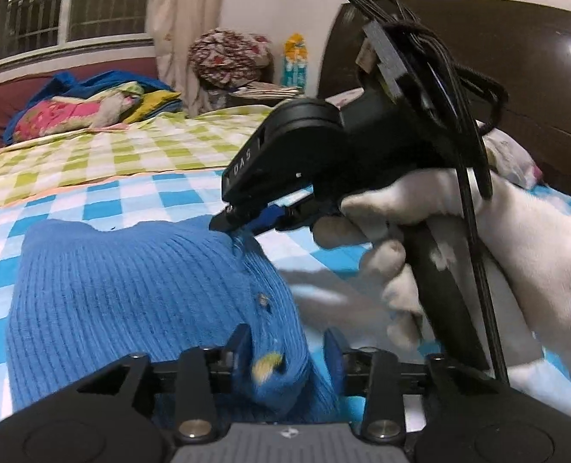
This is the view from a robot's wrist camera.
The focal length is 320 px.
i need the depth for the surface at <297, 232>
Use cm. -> 36.0
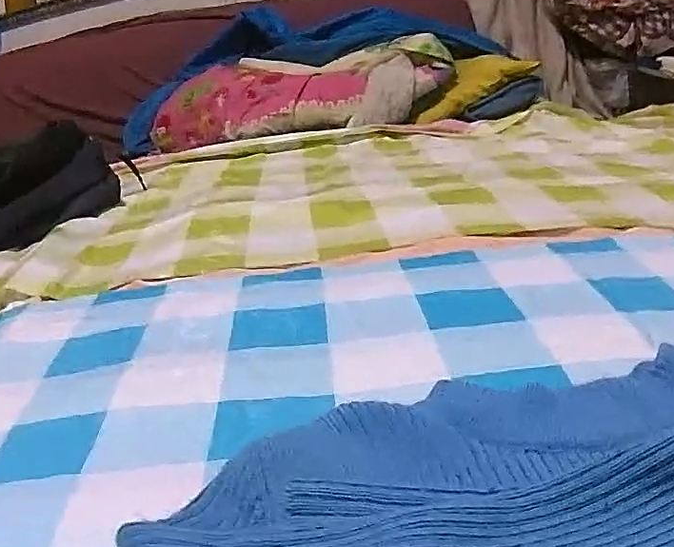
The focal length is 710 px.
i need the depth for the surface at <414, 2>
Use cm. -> 200.9
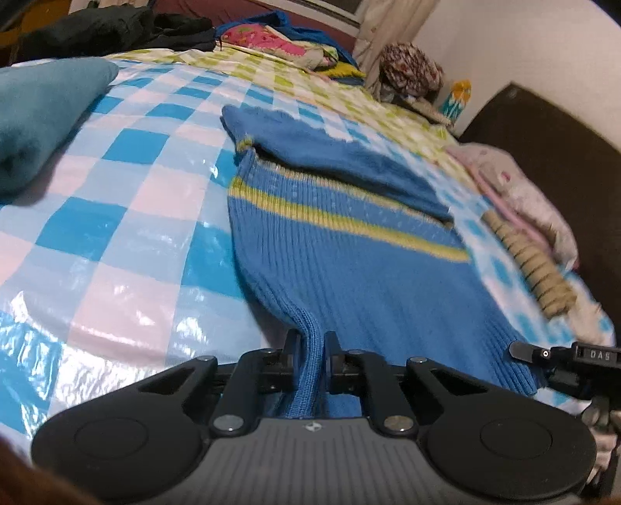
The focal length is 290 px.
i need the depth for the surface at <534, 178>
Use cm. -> 102.8
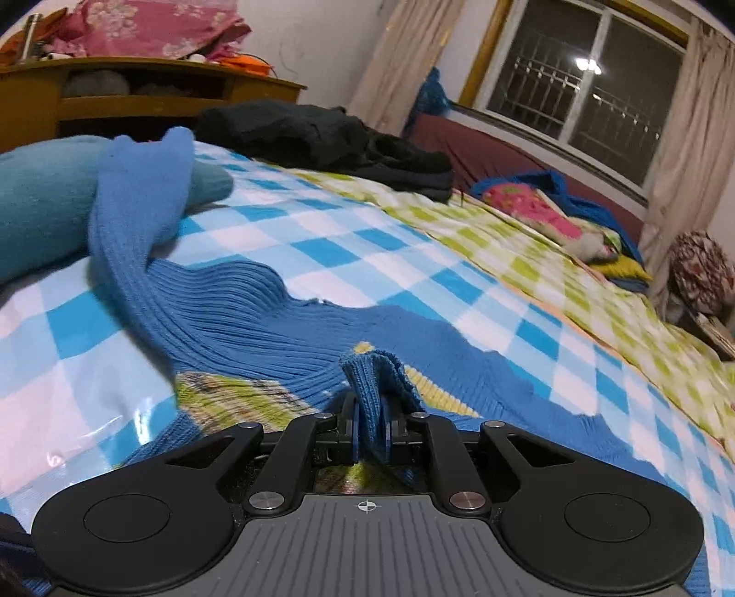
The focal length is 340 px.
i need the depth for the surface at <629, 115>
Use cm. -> 145.8
